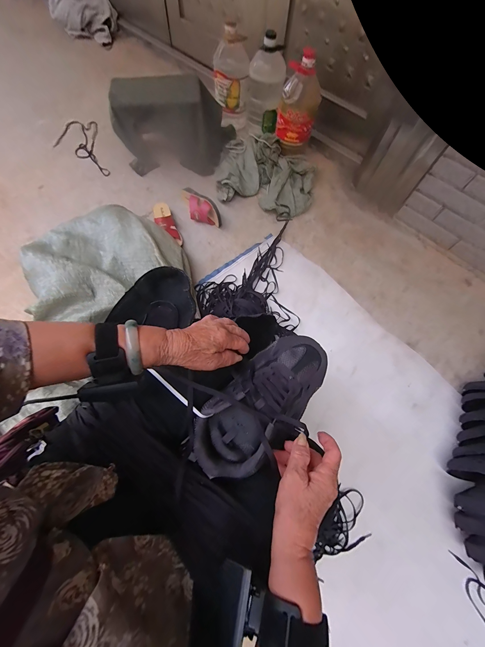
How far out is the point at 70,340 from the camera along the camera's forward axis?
25.5 centimetres

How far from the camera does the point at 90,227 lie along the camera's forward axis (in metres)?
0.817

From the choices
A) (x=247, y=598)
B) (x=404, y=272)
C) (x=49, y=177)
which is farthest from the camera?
(x=49, y=177)

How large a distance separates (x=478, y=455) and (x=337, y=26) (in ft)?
4.997

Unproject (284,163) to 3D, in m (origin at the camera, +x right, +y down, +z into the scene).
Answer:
(0.193, -0.726, 1.122)

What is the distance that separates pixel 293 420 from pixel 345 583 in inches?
25.48

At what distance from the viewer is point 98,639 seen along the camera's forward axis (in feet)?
0.519

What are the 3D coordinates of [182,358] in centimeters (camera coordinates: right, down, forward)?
(-7.4, 4.3, 30.2)

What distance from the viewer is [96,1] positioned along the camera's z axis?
1433mm

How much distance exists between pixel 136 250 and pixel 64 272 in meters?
0.204

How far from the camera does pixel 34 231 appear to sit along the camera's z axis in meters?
1.008

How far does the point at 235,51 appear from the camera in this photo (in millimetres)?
991

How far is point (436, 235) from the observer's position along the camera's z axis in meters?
0.981

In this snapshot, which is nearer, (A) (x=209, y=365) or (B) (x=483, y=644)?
(A) (x=209, y=365)

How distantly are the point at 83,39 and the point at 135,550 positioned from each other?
244.6cm

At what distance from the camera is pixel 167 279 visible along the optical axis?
509mm

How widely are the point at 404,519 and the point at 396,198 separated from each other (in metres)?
1.108

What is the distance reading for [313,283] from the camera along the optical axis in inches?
35.89

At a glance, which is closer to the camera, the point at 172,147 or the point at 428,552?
the point at 428,552

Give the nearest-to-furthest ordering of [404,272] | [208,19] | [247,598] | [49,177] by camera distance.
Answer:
[247,598] < [404,272] < [49,177] < [208,19]

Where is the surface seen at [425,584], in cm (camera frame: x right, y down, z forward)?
(47.3, 67.3, 63.6)

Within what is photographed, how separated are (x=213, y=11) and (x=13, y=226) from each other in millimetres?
1452

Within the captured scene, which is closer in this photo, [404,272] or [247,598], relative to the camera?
[247,598]
